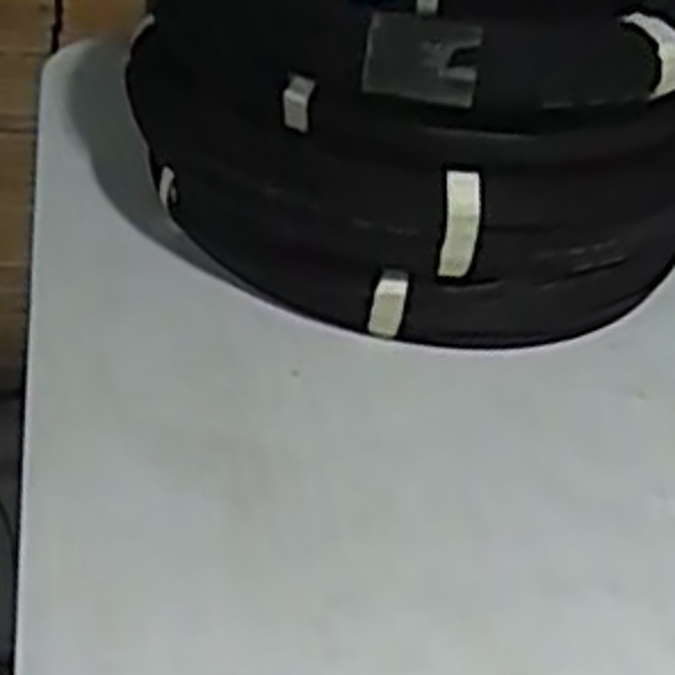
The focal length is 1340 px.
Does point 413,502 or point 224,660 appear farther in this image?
point 413,502

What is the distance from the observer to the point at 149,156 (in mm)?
661

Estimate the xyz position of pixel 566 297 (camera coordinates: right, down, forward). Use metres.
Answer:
(0.106, -0.018, 0.624)

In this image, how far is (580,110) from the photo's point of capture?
55.6 cm

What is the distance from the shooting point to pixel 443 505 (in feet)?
1.805

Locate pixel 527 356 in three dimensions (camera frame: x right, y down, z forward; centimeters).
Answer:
(9.0, 0.9, 63.5)

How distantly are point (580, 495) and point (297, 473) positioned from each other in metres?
0.121

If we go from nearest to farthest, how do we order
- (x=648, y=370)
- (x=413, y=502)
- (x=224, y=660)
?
(x=224, y=660) → (x=413, y=502) → (x=648, y=370)

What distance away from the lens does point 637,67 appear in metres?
0.565

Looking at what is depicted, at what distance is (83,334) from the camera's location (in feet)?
2.001

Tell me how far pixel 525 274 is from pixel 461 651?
185 millimetres

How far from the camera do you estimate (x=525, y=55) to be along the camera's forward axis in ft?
1.808

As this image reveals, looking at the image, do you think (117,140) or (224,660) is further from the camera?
(117,140)

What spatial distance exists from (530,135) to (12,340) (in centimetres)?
121.1

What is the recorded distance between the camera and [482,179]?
1.869ft

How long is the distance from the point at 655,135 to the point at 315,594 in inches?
9.89

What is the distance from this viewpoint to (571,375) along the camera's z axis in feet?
2.057

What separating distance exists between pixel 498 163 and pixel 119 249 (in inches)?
8.14

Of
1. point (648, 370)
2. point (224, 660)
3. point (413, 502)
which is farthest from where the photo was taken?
point (648, 370)

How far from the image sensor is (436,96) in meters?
0.545

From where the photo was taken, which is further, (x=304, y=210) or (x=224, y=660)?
(x=304, y=210)

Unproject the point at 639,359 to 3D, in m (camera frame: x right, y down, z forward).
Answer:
(0.144, 0.010, 0.640)

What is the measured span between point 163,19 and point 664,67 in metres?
0.237
